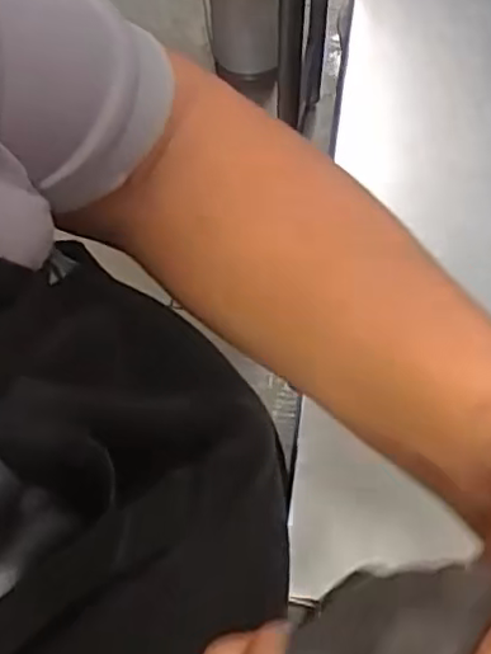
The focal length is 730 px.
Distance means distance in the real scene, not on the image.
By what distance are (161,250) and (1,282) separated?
113 millimetres

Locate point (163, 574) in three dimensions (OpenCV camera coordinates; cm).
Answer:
(-2.9, 8.5, 28.6)

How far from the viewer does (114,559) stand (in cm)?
25.9

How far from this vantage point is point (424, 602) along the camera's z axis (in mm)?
166

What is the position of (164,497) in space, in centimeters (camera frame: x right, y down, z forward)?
(-2.9, 5.8, 28.1)

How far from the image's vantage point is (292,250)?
0.932ft

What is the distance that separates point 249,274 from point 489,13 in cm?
60.9

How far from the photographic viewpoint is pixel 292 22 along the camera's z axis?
101.2cm

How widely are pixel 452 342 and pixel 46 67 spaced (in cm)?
17.5

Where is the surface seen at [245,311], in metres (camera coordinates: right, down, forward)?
(0.000, -0.008, 0.310)

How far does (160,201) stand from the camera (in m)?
0.324

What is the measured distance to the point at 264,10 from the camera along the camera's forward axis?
132.3 centimetres

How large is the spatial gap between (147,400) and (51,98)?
11.7 centimetres

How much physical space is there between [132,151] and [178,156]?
0.80 inches

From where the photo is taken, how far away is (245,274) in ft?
0.998

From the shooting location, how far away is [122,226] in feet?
1.135

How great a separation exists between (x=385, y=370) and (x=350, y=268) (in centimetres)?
3.8

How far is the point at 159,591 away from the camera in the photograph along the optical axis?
285 mm
